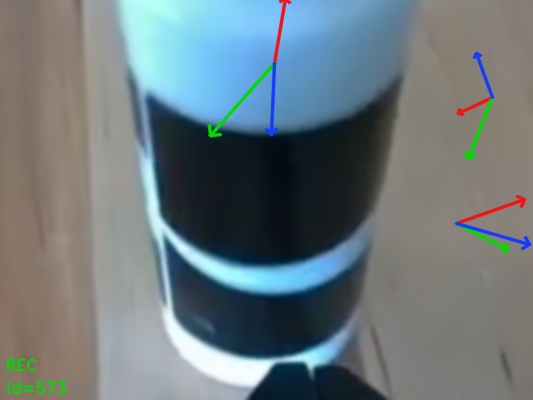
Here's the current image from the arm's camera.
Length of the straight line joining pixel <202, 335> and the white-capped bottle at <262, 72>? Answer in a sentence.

Measured point to point, pixel <202, 335> and the white-capped bottle at <262, 72> are 2.2 inches apart.

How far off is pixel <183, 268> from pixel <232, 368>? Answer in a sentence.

Pixel <183, 268> lies at a distance from pixel <232, 368> of about 1.0 inches.

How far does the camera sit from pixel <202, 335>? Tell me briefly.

The scene depth at pixel <202, 335> is 5.2 inches.

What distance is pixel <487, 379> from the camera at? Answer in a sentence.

In this image, the depth of pixel <487, 379> is roughly 5.7 inches.

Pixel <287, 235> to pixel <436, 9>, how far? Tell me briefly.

Pixel <287, 235> and pixel <436, 9> are 4.5 inches apart.

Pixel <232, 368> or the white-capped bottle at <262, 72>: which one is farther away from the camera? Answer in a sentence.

Checking pixel <232, 368> against the white-capped bottle at <262, 72>, the farther from the camera turns out to be pixel <232, 368>.

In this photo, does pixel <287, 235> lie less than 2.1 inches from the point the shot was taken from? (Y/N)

N.

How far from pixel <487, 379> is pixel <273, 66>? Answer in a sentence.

The vector from pixel <273, 66> to pixel <487, 379> has a length of 3.2 inches.

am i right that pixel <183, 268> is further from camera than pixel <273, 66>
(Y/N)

Y.

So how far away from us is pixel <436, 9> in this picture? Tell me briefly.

The distance from the camera to pixel <436, 9> is 8.1 inches.

